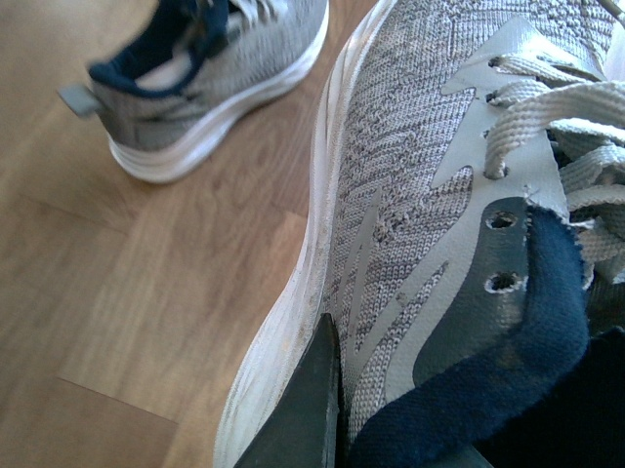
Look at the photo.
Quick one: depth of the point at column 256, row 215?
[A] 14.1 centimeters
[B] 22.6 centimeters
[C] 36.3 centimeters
C
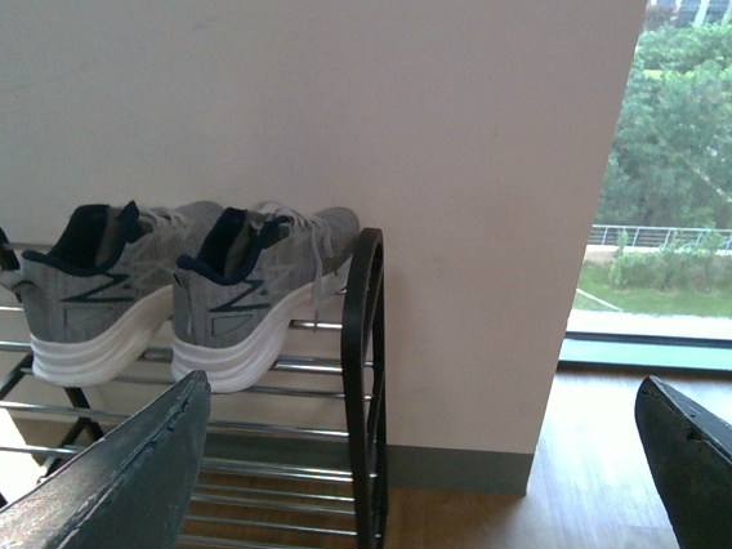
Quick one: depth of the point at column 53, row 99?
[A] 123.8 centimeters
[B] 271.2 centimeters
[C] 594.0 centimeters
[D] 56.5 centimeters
D
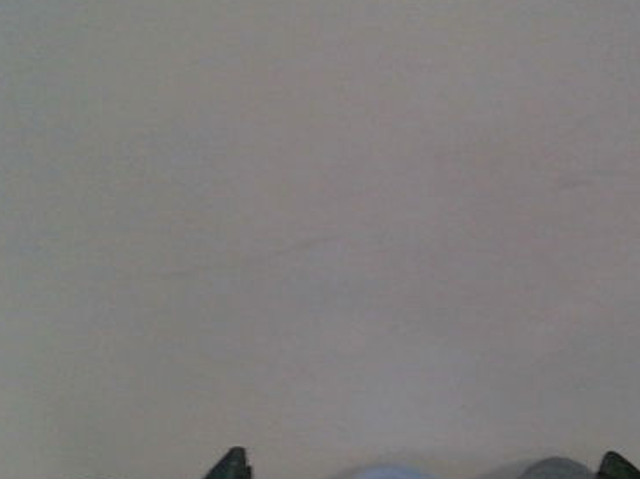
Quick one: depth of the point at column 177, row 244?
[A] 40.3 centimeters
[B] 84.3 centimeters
A
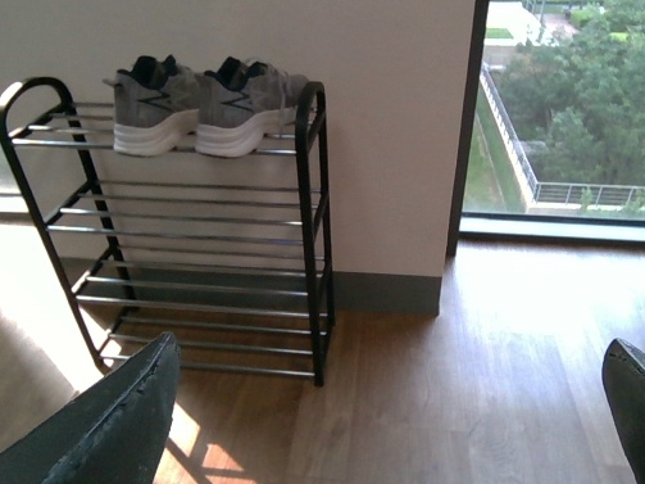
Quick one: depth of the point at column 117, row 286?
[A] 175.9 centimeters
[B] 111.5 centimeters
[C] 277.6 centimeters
B
